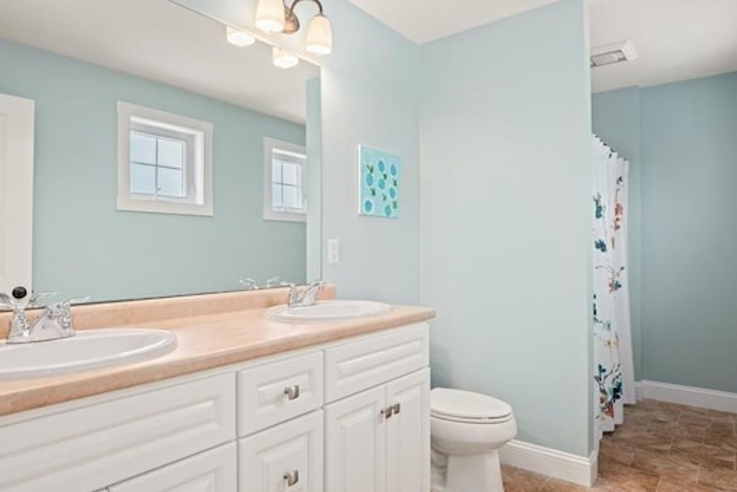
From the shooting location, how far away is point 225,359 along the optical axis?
1.13 m

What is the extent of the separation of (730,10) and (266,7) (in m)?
2.37

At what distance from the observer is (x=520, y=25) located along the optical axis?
2518 millimetres

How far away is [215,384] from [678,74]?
12.2 feet

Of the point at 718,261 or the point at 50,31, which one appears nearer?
the point at 50,31

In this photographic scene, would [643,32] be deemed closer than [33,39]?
No

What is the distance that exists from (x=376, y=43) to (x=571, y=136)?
1.11 m

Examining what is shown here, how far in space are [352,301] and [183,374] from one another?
111cm

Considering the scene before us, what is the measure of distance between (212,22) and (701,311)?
363 centimetres

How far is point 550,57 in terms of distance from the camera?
7.95 feet

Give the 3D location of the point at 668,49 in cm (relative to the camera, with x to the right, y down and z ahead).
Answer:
(185, -121, 297)

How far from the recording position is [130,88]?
62.4 inches

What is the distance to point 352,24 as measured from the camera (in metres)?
2.40

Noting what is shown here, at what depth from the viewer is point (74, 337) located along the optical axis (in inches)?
49.6

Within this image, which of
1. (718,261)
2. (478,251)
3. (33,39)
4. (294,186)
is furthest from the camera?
(718,261)

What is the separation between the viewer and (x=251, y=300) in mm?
1919

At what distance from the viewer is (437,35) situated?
2755 mm

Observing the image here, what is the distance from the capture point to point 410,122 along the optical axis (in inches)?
110

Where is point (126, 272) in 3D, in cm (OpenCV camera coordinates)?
(-77, 8, 153)

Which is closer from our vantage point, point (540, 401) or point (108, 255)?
point (108, 255)

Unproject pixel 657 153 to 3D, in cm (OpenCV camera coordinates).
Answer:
(217, -70, 361)

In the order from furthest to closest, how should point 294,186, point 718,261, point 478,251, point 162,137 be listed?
point 718,261
point 478,251
point 294,186
point 162,137

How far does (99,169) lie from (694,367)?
3.91m
